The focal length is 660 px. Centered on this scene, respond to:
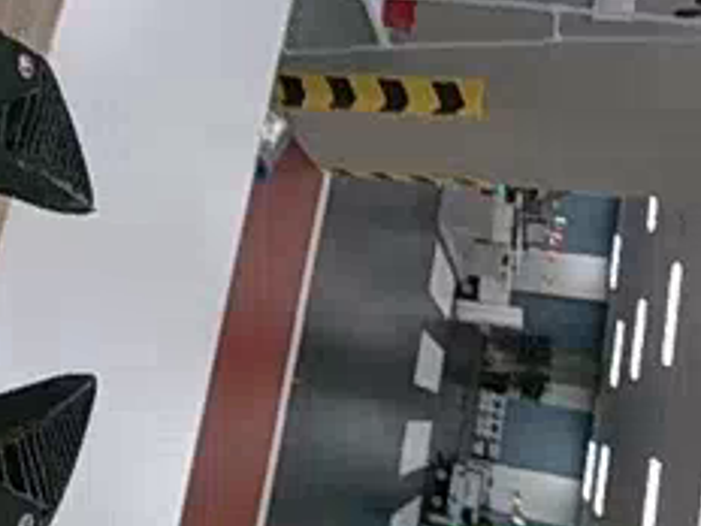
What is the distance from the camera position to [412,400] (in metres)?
6.578

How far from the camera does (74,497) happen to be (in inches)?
15.25

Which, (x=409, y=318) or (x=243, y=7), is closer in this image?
(x=243, y=7)

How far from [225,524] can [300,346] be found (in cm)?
96.2

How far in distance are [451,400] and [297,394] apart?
6.611 meters

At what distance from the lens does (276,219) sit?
115.17 inches

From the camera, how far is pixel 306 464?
3697mm

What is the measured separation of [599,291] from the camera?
537.47 inches

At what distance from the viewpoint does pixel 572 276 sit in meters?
13.857

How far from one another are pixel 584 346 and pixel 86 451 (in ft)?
46.204

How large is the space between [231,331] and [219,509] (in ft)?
2.591

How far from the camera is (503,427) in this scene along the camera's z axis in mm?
13596

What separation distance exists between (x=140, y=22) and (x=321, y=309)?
324.0 centimetres

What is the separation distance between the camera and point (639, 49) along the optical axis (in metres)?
2.067

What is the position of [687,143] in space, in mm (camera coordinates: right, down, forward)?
(1106, -391, 2213)

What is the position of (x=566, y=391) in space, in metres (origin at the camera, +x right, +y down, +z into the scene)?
(4.374, 2.624, 13.403)

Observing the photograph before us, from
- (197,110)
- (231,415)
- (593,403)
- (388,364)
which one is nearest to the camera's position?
(197,110)

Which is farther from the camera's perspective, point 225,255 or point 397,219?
point 397,219

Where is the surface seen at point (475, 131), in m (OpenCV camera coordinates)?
(0.444, -0.467, 2.384)

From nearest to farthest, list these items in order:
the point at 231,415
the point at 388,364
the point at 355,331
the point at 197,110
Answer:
1. the point at 197,110
2. the point at 231,415
3. the point at 355,331
4. the point at 388,364

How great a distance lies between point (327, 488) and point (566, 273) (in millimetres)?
10875

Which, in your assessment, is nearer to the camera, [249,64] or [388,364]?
[249,64]

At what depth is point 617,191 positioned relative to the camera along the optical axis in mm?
2702
